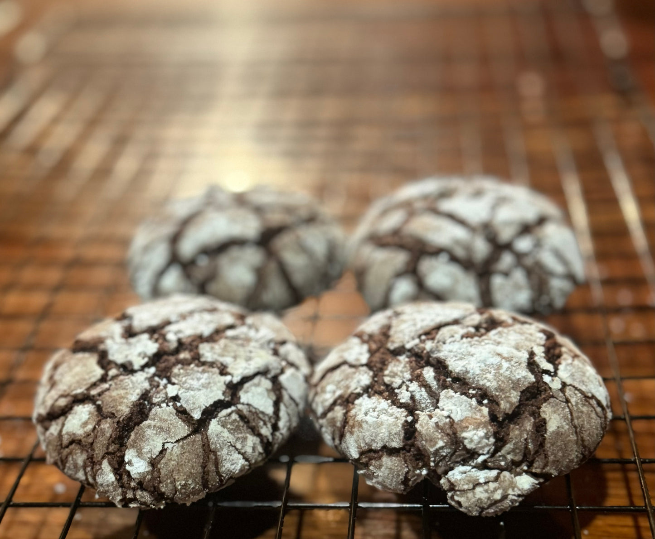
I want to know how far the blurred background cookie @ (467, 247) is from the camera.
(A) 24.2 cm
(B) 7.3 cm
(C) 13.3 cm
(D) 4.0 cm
A

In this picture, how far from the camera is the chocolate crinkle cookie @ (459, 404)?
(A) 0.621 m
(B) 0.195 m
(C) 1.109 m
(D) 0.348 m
B

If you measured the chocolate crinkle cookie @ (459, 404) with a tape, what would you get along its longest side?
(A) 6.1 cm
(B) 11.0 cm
A

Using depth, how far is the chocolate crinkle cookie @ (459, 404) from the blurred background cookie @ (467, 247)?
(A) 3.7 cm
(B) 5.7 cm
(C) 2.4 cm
B

